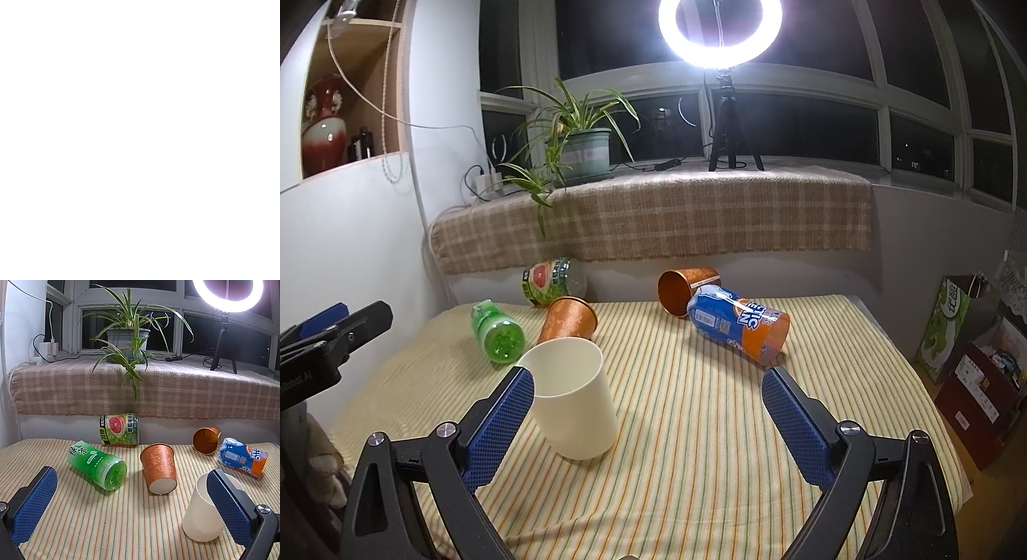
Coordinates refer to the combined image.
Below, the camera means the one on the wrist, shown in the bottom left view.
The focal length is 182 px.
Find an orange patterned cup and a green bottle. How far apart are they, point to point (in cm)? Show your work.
Orange patterned cup: at (159, 467), depth ~ 30.8 cm
Green bottle: at (97, 464), depth ~ 30.7 cm
Gap across the image ~ 10.8 cm
Depth gap = 30.8 - 30.7 = 0.1 cm
Total distance = sqrt(gap across the image**2 + depth gap**2) = sqrt(10.8**2 + 0.1**2) = 10.8 cm
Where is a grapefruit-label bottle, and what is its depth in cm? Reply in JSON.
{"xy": [119, 429], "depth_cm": 43.6}
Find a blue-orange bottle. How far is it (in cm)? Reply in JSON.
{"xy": [242, 457], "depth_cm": 34.8}
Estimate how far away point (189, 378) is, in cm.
45.1
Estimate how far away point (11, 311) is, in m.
0.398
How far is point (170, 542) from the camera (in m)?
0.220
